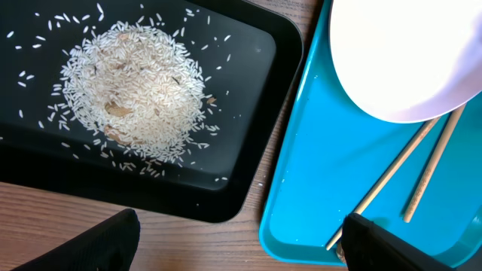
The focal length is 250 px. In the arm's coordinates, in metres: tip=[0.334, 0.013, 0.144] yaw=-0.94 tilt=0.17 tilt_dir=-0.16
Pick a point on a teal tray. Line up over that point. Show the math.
Teal tray: at (342, 145)
Spot straight below the gripper: (222, 120)
Offset right in the picture ≈ 0.126 m
Offset up in the picture ≈ -0.031 m
Picture right, in the arm's axes = (cos(yaw), sin(yaw)) = (cos(-0.94), sin(-0.94)) = (0.590, -0.808)
Picture up, in the arm's axes = (-sin(yaw), cos(yaw)) = (0.808, 0.590)
Move = offset right × picture right + offset up × picture up = 0.126 × (0.590, -0.808) + (-0.031) × (0.808, 0.590) = (0.049, -0.120) m
New position = tip + move = (0.334, 0.013) + (0.049, -0.120) = (0.383, -0.107) m
Length of the move = √(0.049² + (-0.120)²) = 0.130 m
Lined up before the move (within 0.02 m)? 0.130 ≥ 0.02, so no
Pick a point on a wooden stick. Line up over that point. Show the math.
Wooden stick: at (456, 114)
Spot straight below the gripper: (222, 120)
Offset right in the picture ≈ 0.245 m
Offset up in the picture ≈ 0.003 m
Picture right, in the arm's axes = (cos(yaw), sin(yaw)) = (cos(-0.94), sin(-0.94)) = (0.590, -0.808)
Picture up, in the arm's axes = (-sin(yaw), cos(yaw)) = (0.808, 0.590)
Move = offset right × picture right + offset up × picture up = 0.245 × (0.590, -0.808) + 0.003 × (0.808, 0.590) = (0.147, -0.196) m
New position = tip + move = (0.334, 0.013) + (0.147, -0.196) = (0.481, -0.183) m
Length of the move = √(0.147² + (-0.196)²) = 0.245 m
Lined up before the move (within 0.02 m)? 0.245 ≥ 0.02, so no
